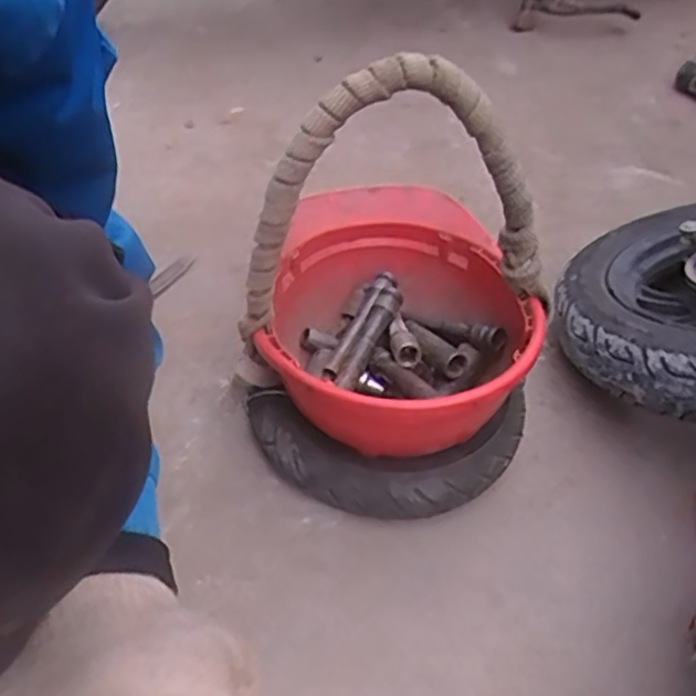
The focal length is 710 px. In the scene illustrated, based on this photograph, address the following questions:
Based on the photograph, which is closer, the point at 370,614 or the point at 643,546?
the point at 370,614

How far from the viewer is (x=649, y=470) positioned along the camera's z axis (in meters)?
0.634

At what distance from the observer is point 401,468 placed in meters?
0.553

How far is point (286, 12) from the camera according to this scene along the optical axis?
4.301ft

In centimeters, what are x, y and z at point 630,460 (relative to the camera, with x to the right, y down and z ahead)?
(25.5, 10.1, 64.2)

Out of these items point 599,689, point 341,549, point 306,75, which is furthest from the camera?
point 306,75

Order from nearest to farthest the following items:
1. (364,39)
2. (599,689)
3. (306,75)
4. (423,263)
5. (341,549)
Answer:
1. (599,689)
2. (341,549)
3. (423,263)
4. (306,75)
5. (364,39)

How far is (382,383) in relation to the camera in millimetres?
591

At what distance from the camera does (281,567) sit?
1.808 ft

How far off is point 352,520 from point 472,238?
26.5 centimetres

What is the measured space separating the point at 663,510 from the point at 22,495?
0.576 m

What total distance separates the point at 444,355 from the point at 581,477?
0.170 m

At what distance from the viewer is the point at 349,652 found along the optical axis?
0.510 metres

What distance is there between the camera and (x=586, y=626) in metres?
0.541

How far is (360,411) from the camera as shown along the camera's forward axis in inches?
18.79

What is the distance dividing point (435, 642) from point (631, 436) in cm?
27.4

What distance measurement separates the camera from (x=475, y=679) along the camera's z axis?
50.9 cm

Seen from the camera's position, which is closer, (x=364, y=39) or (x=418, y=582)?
(x=418, y=582)

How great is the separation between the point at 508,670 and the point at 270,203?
372 mm

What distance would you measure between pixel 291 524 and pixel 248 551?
0.044 metres

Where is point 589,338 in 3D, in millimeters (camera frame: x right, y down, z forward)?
(211, -8, 621)

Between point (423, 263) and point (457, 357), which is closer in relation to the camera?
point (457, 357)

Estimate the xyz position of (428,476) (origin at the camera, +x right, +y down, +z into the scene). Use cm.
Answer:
(6.2, 9.9, 54.9)
